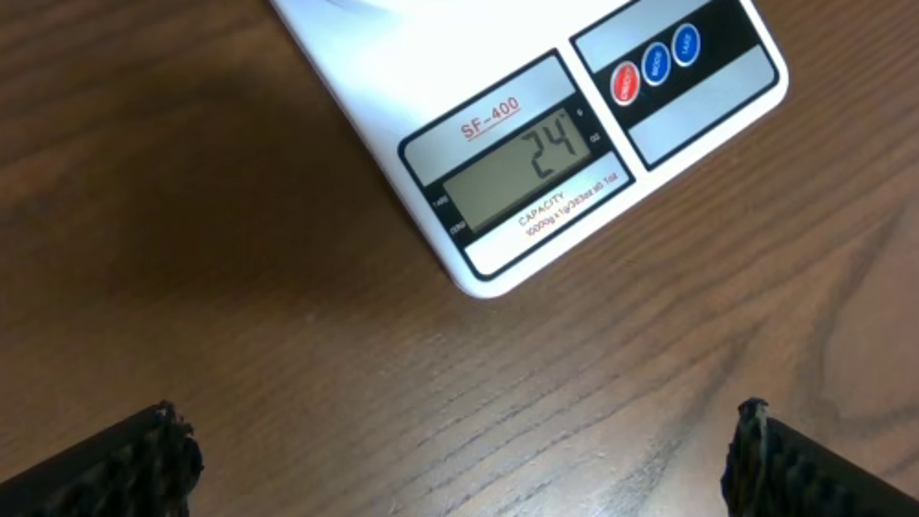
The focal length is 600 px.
left/right shift for the scale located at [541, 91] ... Right by 1.0 inches
finger alignment to the display ... Right by 0.8 inches / up by 0.2 inches
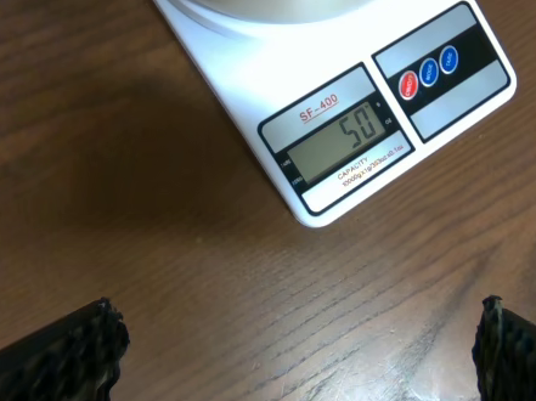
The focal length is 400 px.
left/right shift for the display ... Right by 1.1 inches
finger alignment to the scale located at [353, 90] ... Right by 1.0 inches / up by 1.1 inches
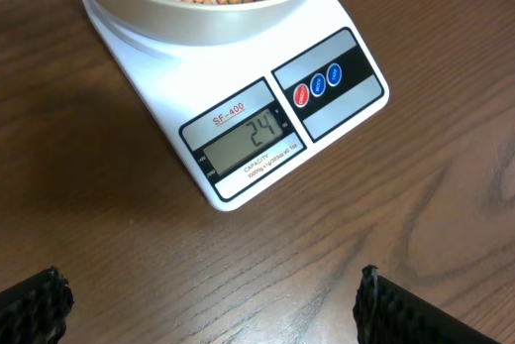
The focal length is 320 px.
left/right shift for the scale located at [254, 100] ... Right by 1.0 inches
finger alignment to the display ... Right by 0.7 inches / up by 0.1 inches
